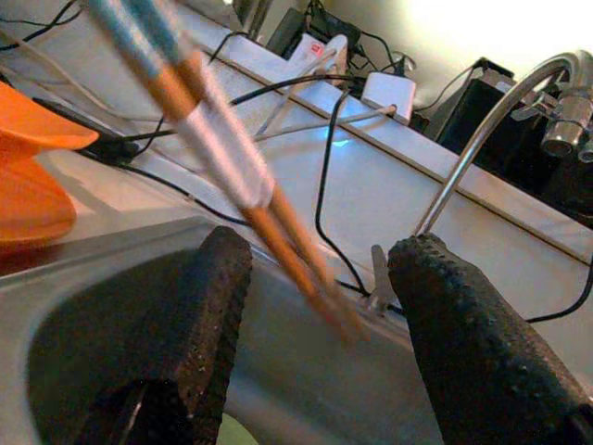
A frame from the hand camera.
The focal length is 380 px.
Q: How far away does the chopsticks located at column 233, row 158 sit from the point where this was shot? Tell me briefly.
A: The chopsticks located at column 233, row 158 is at a depth of 9.2 centimeters.
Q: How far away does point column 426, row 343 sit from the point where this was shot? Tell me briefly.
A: Point column 426, row 343 is at a depth of 7.9 centimeters.
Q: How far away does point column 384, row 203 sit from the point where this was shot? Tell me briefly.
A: Point column 384, row 203 is at a depth of 53.2 centimeters.
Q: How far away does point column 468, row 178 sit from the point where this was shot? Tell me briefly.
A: Point column 468, row 178 is at a depth of 49.8 centimeters.
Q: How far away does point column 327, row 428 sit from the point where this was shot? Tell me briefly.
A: Point column 327, row 428 is at a depth of 46.2 centimeters.
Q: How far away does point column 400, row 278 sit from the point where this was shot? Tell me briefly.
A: Point column 400, row 278 is at a depth of 9.6 centimeters.
